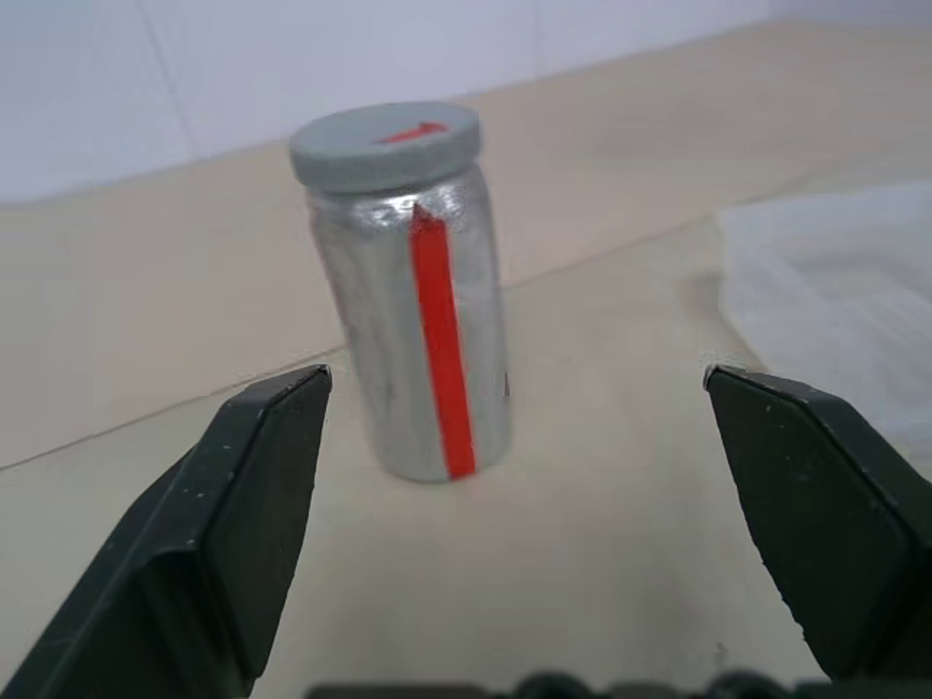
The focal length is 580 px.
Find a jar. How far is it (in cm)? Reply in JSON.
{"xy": [415, 350], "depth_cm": 16.9}
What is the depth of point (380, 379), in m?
0.178
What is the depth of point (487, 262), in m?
0.169
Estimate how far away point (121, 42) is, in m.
0.511
